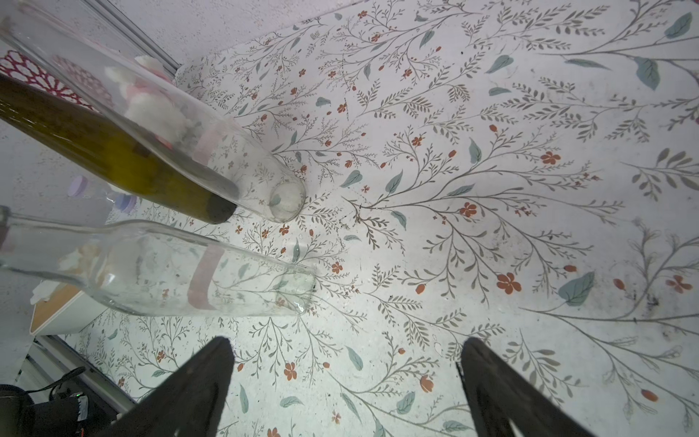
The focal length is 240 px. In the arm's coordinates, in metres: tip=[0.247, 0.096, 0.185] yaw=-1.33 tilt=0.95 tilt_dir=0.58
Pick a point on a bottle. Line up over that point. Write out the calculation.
Bottle: pixel (66, 126)
Going straight down, the gripper lands at: (423, 338)
Gap right in the picture ≈ -0.306 m
Gap up in the picture ≈ 0.184 m
Picture right, in the arm's axes = (cos(yaw), sin(yaw)) = (cos(-1.33), sin(-1.33)) = (0.238, -0.971)
Picture up, in the arm's axes = (-sin(yaw), cos(yaw)) = (0.971, 0.238)
Move = gap right × picture right + gap up × picture up = -0.306 × (0.238, -0.971) + 0.184 × (0.971, 0.238) = (0.106, 0.341) m
New position = tip + move = (0.247, 0.096) + (0.106, 0.341) = (0.353, 0.437) m
Distance to move = √(0.106² + 0.341²) = 0.357 m
Lined up already (within 0.02 m)? 0.357 ≥ 0.02, so no
